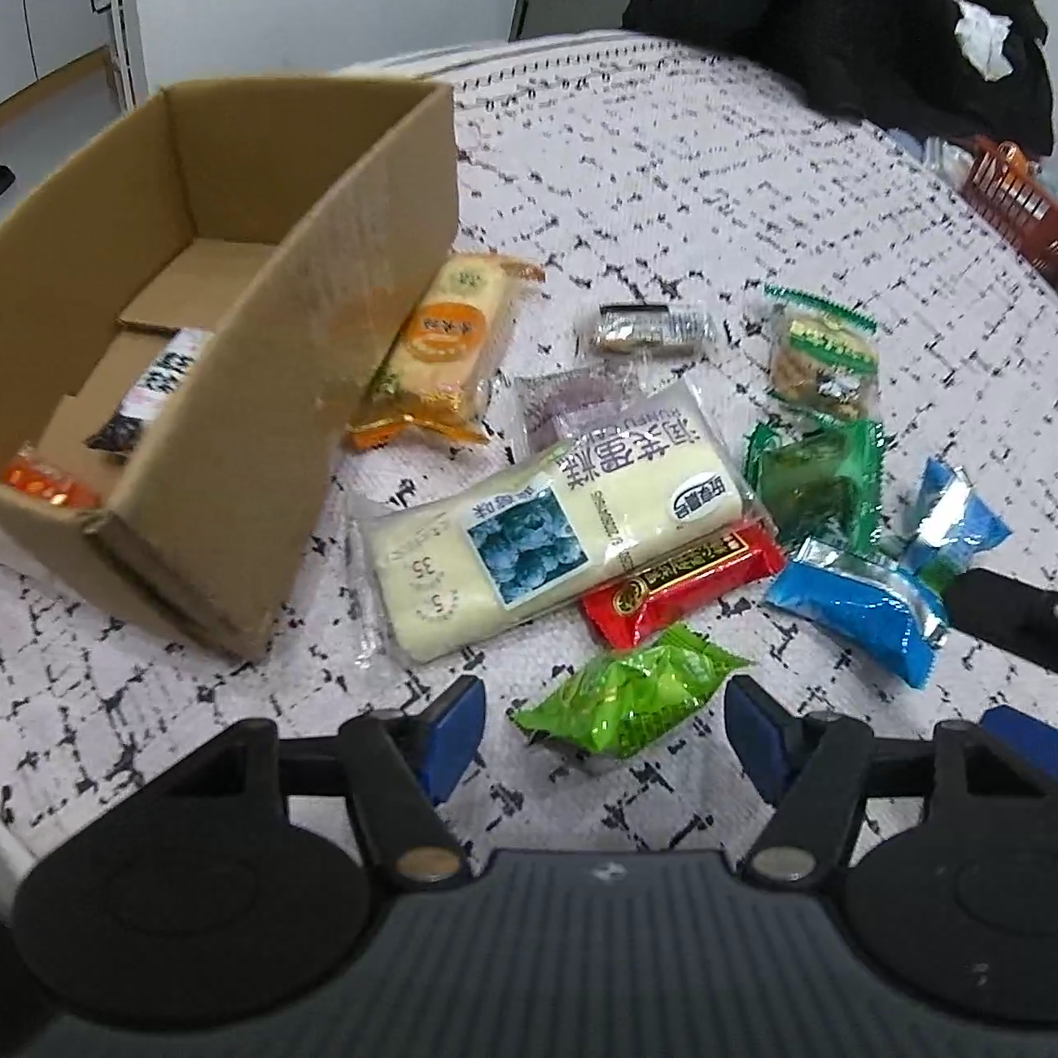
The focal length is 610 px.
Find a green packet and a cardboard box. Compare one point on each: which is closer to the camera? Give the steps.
Green packet: at (635, 696), depth ≈ 15.1 cm
Cardboard box: at (281, 215), depth ≈ 22.1 cm
Depths: 15.1 < 22.1
Answer: green packet
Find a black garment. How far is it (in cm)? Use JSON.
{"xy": [892, 63], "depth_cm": 37.6}
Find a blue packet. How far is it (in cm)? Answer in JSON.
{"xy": [879, 608], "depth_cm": 18.8}
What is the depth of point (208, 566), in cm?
11.5
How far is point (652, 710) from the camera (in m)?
0.150
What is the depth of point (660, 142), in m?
0.327
